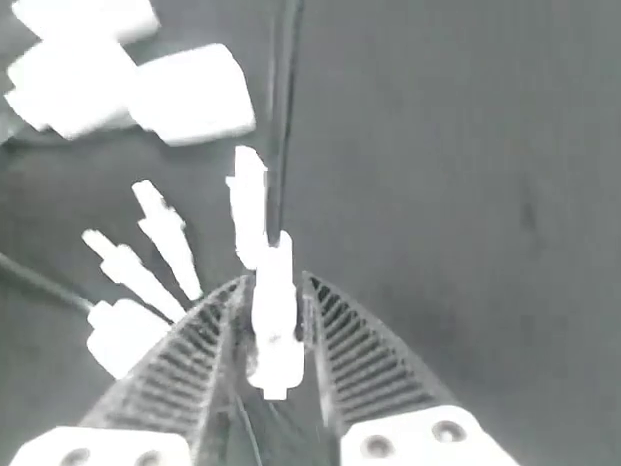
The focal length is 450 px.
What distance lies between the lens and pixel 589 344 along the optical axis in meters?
0.27

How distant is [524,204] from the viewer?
0.887 ft

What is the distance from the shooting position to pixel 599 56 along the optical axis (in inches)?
11.28

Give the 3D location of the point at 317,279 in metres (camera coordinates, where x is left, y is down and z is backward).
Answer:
(-0.002, 0.013, -0.127)

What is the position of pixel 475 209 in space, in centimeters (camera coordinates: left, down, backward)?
(-9.6, -1.4, -26.5)

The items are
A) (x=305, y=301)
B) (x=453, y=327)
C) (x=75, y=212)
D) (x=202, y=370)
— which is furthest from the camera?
(x=453, y=327)

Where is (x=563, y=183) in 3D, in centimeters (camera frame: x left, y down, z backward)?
(-15.2, -3.0, -27.5)

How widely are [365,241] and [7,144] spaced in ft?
0.63

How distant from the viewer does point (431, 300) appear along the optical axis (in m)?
0.26

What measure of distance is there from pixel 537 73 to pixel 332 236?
0.16 meters

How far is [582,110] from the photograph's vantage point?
282 mm

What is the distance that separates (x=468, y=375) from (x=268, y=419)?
0.368 ft

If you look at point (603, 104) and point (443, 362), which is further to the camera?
point (603, 104)

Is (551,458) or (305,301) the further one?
(551,458)

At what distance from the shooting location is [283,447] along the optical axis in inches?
9.16

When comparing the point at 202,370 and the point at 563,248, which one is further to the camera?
the point at 563,248

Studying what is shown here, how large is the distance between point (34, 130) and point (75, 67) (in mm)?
40

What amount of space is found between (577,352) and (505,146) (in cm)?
12.7

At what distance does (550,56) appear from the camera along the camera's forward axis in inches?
11.07

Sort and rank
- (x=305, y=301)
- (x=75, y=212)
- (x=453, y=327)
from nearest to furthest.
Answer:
(x=305, y=301)
(x=75, y=212)
(x=453, y=327)

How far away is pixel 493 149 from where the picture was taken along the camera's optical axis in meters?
0.27

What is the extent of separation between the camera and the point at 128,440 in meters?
0.07

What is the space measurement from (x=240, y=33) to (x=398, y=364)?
0.713ft
